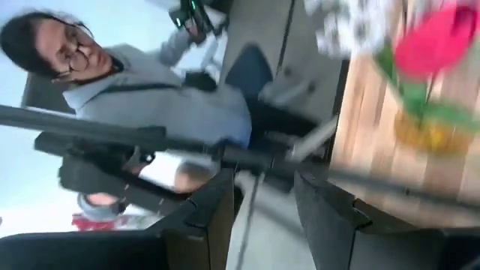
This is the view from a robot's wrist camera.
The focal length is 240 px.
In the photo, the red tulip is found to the right of the gripper.
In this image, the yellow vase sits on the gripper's right.
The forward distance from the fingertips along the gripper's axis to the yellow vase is 18.3 cm.
